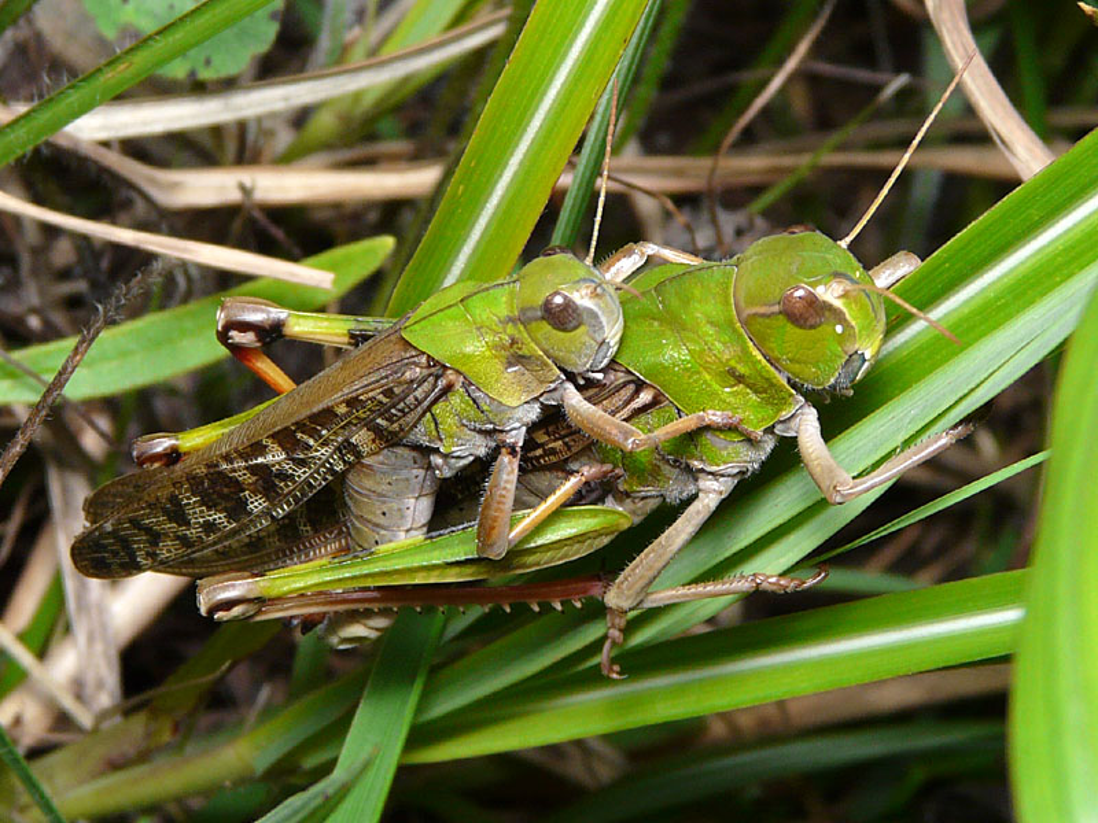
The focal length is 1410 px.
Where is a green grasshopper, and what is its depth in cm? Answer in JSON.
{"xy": [700, 402], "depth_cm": 9.7}
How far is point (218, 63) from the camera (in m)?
0.125
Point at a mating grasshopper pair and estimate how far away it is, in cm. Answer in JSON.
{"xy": [492, 397], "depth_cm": 10.2}
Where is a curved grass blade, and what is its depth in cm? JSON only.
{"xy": [747, 665], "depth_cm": 9.5}
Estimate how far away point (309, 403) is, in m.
0.103
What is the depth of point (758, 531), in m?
0.094
